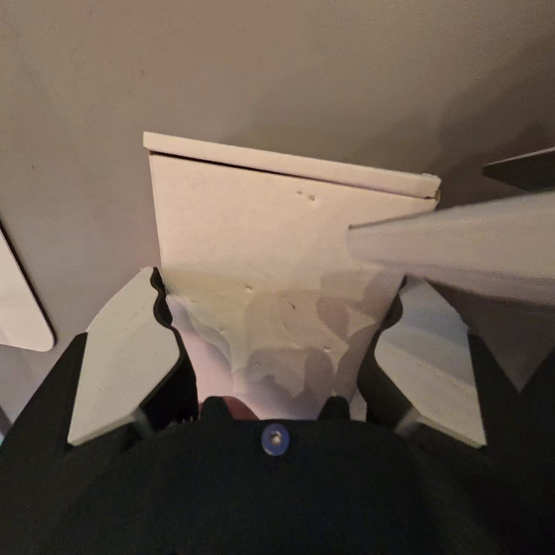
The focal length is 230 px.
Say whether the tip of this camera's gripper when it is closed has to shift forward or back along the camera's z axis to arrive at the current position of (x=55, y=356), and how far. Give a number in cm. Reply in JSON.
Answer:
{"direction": "forward", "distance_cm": 11.6}

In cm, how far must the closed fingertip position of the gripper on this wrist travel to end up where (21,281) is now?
24.4

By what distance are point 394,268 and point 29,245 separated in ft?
0.910

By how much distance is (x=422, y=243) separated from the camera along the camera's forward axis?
37 millimetres

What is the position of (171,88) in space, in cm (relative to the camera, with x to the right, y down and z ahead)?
(-5.8, -10.3, 12.7)

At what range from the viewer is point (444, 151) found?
0.115 metres

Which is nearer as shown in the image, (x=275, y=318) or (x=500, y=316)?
(x=275, y=318)

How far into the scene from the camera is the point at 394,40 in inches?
4.02

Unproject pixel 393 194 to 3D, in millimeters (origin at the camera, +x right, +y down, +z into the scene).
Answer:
(36, -26, 72)

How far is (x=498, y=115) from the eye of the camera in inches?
4.15

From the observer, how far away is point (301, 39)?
10.8 cm

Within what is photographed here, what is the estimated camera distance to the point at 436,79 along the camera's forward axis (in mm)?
105

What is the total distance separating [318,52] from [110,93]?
118 millimetres

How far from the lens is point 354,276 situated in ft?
0.294

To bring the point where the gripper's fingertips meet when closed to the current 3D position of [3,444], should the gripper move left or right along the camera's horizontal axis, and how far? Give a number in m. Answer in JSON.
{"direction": "left", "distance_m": 0.061}

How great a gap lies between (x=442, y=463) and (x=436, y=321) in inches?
1.87

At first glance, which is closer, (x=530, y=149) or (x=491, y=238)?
(x=491, y=238)

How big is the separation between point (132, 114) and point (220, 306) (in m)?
0.127

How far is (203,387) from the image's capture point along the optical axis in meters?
0.148

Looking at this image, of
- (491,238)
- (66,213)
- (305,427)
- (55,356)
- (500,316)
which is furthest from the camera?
(55,356)

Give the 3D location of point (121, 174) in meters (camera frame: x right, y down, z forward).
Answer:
(-0.103, -0.068, 0.154)

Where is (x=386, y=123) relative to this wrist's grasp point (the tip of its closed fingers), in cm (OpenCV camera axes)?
(5.3, -6.5, -2.8)

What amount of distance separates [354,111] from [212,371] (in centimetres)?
16.0

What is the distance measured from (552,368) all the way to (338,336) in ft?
0.543

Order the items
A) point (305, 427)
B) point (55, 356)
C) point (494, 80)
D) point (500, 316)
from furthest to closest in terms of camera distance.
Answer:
1. point (55, 356)
2. point (500, 316)
3. point (494, 80)
4. point (305, 427)

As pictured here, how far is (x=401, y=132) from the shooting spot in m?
0.115

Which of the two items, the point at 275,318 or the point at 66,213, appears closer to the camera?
the point at 275,318
